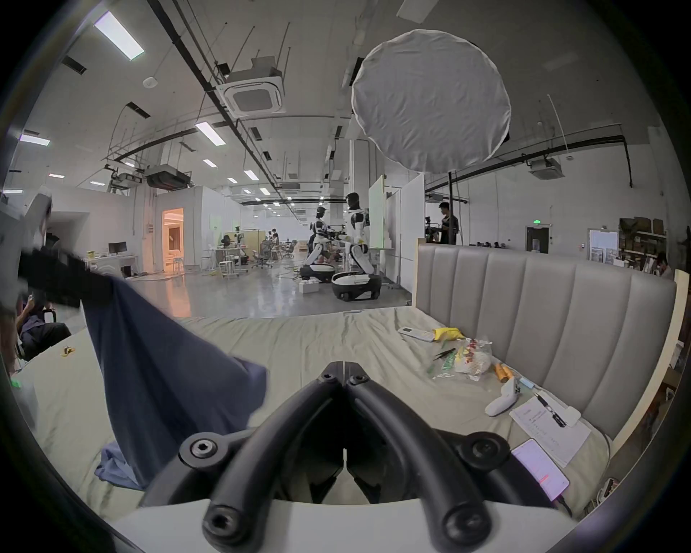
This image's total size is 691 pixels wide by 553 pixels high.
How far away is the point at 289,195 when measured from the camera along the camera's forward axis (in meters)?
7.15

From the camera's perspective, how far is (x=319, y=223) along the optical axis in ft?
12.97

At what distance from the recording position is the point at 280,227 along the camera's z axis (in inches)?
275.58

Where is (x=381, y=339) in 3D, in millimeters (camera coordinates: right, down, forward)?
(134, 236, 737)

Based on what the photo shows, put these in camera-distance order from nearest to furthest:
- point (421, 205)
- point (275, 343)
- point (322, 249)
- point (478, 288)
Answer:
point (478, 288) → point (275, 343) → point (421, 205) → point (322, 249)

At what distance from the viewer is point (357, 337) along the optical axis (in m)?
0.77

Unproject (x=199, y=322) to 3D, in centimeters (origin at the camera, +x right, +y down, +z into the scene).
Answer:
(-72.7, 22.9, 83.3)

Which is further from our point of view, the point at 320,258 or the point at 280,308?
the point at 320,258

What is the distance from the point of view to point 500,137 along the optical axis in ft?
2.16

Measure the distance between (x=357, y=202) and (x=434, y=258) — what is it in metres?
2.27

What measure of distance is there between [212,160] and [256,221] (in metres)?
2.97

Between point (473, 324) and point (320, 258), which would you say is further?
point (320, 258)

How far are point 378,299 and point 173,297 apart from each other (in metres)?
3.87

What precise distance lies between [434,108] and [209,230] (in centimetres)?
736.7

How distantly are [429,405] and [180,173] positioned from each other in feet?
27.23

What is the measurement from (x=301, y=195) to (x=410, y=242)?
561.1 cm

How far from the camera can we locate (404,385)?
0.47 metres

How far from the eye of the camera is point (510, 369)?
44.3cm

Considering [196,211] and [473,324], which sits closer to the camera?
[473,324]

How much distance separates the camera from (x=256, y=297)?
128.05 inches

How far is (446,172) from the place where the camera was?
0.98 meters

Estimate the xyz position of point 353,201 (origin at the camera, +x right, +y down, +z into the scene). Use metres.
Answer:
(0.121, -1.110, 2.882)

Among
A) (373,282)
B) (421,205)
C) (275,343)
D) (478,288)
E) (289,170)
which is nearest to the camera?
(478,288)
